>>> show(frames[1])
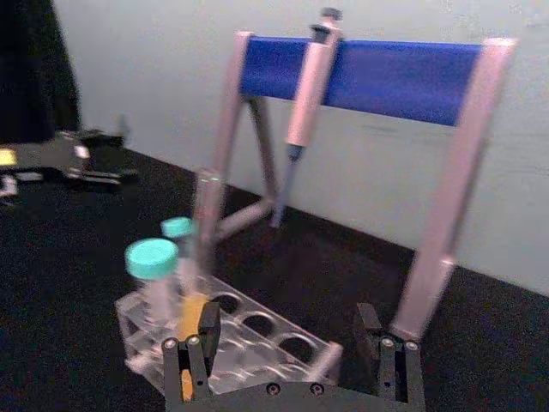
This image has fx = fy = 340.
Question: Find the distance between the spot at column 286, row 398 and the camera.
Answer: 9.8cm

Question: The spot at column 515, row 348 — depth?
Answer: 32.9cm

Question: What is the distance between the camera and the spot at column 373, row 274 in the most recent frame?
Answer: 42.7cm

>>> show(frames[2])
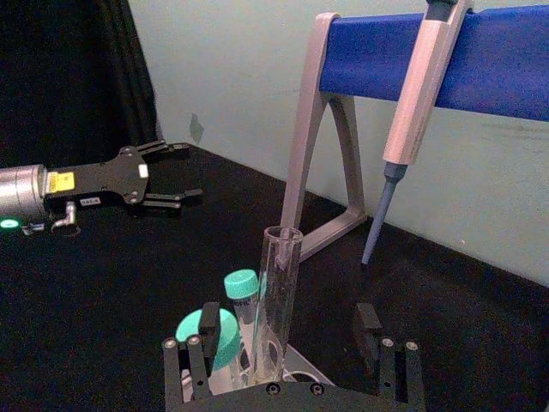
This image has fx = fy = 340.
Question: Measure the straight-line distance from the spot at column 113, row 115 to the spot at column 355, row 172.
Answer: 72.8cm

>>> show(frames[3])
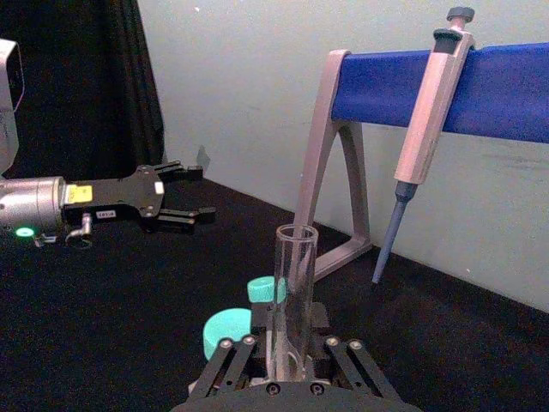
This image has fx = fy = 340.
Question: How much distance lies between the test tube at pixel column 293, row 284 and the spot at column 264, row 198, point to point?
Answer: 56.9cm

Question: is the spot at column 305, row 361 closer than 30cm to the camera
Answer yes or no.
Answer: Yes

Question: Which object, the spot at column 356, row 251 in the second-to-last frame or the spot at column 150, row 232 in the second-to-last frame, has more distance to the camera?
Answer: The spot at column 150, row 232 in the second-to-last frame

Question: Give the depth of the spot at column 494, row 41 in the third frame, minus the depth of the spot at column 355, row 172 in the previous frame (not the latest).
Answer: -10.1cm

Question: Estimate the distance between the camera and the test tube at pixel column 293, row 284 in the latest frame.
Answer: 13.4cm

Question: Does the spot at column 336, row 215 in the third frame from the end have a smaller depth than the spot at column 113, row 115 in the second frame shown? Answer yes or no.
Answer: Yes

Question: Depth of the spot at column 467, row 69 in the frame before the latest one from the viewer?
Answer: 24.1cm

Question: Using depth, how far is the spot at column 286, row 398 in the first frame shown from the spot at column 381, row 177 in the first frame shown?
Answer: 42.3cm

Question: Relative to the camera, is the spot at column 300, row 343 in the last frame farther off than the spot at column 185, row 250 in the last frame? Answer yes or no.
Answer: No

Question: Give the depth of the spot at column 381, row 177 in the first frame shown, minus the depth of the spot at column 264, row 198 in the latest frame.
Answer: -21.9cm

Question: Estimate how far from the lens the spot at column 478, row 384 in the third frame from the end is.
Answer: 29.2cm

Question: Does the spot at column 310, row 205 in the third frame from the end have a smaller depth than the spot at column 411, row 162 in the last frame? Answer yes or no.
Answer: No

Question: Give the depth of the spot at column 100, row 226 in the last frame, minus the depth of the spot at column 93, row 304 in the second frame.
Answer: 22.4cm

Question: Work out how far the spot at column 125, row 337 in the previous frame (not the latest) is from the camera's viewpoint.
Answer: 33.4cm

